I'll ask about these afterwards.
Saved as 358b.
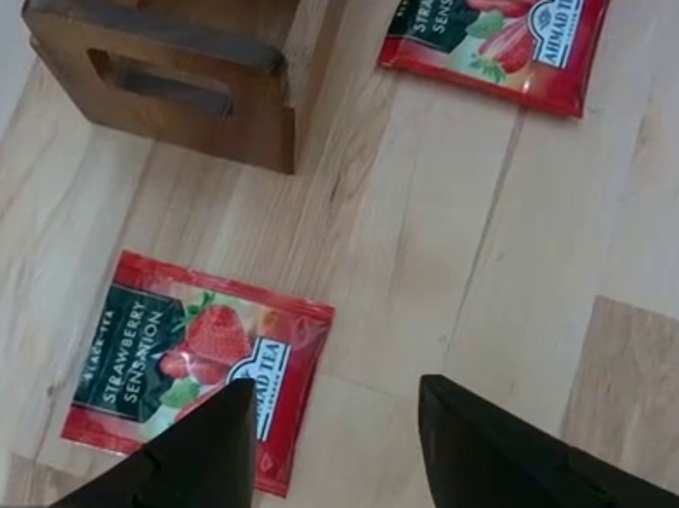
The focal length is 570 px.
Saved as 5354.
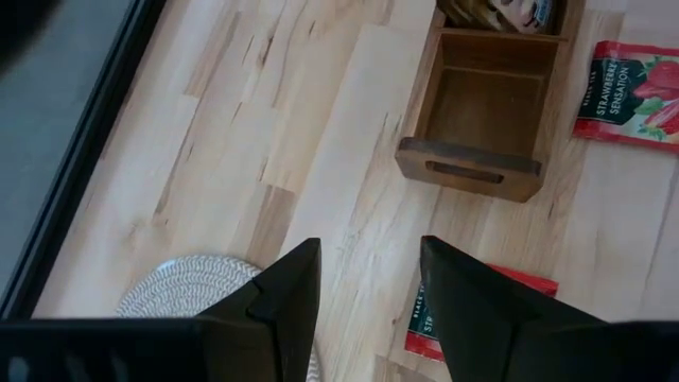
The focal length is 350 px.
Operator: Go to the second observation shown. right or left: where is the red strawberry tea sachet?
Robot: right
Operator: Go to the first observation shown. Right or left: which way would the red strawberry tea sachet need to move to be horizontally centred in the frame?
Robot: right
